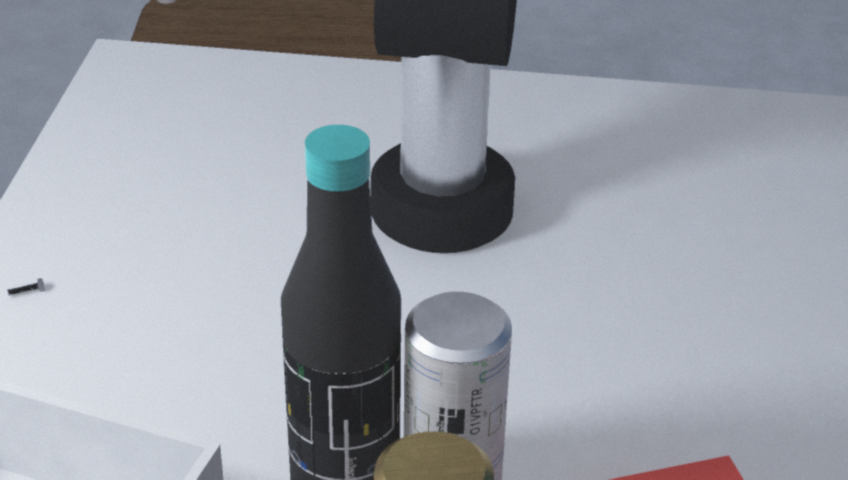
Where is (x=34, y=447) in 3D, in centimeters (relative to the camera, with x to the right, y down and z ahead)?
(-21.0, 11.2, 81.2)

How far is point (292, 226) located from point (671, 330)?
10.49 inches

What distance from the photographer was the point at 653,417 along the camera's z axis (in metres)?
0.882

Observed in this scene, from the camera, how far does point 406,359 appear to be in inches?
29.36

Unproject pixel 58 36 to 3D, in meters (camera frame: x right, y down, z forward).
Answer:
(-0.680, -0.378, 2.795)

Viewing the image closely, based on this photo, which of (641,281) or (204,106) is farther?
(204,106)

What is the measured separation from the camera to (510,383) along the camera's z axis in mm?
903

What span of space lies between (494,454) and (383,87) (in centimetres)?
46.4

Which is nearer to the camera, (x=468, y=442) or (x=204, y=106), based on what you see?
(x=468, y=442)

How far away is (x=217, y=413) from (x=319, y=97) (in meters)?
0.352

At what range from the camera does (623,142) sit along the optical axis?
1.114m

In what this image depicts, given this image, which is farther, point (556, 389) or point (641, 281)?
point (641, 281)

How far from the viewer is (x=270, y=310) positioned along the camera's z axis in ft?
3.130

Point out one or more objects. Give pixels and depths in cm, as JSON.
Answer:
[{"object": "bolt", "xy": [28, 287], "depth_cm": 96.1}]

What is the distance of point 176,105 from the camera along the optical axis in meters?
1.145

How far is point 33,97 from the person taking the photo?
262.5 cm

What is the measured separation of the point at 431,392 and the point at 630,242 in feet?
1.047

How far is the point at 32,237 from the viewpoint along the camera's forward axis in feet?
3.316
